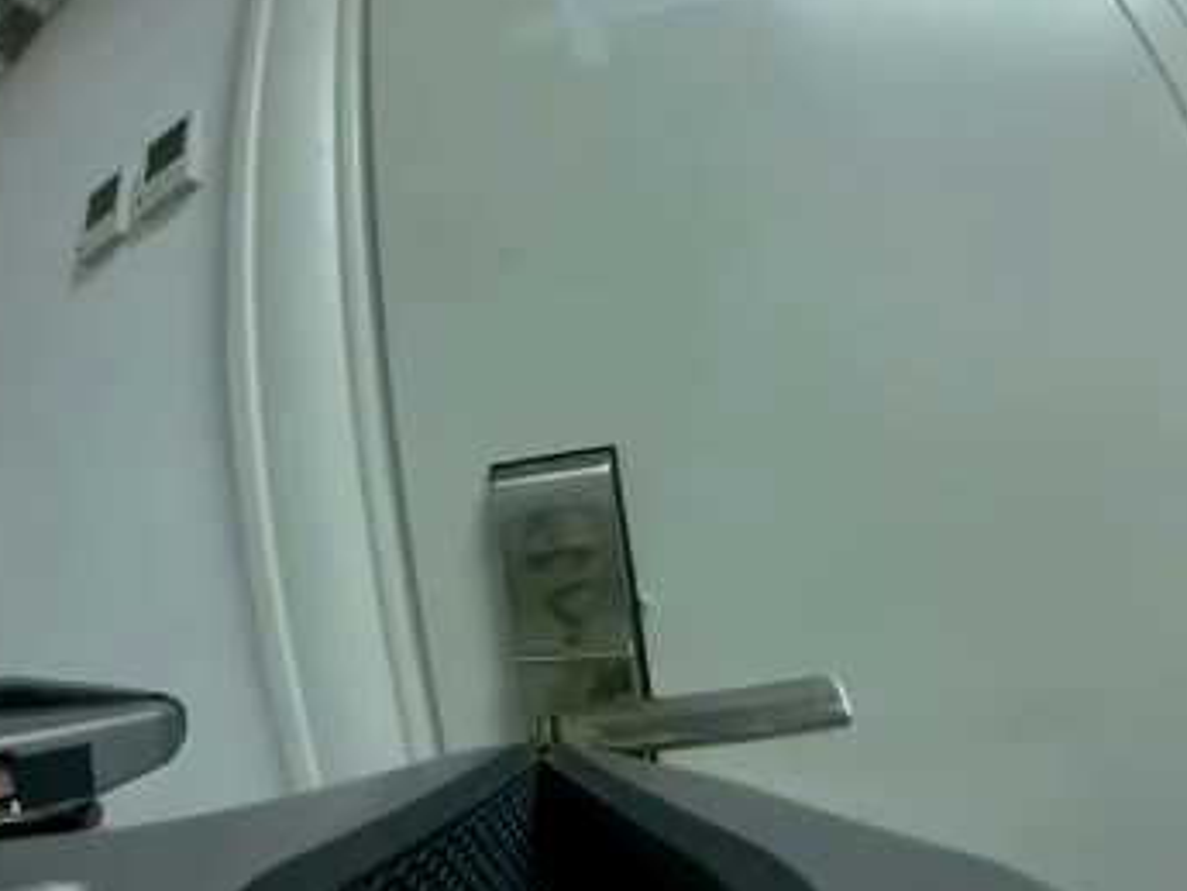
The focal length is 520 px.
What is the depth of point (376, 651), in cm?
29.6
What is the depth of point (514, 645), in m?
0.263
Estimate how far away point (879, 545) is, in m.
0.221
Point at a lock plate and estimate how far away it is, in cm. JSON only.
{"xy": [562, 583], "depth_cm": 25.4}
